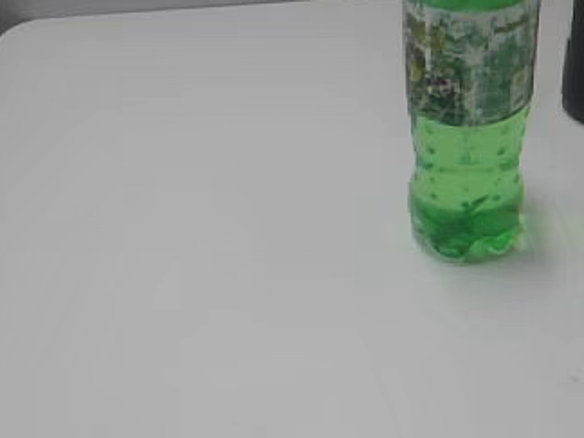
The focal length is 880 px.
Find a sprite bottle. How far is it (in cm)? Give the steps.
Location: (464, 105)
Endpoints: (406, 84), (532, 84)
Apparent span = 532 - 406 = 126 px
Actual span ≈ 5.7 cm
Depth = focal length × actual span / apparent span = 880 × 5.7 / 126 = 39.8 cm
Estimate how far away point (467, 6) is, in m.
0.36
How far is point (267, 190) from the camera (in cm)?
53.8
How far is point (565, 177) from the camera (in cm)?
52.9
